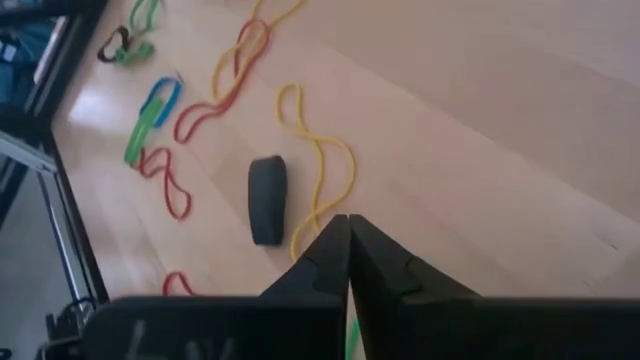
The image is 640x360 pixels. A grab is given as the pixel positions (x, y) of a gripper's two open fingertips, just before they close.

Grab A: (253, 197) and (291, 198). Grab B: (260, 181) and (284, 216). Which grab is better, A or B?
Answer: A

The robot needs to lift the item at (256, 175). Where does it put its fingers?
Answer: [[241, 196], [306, 199]]

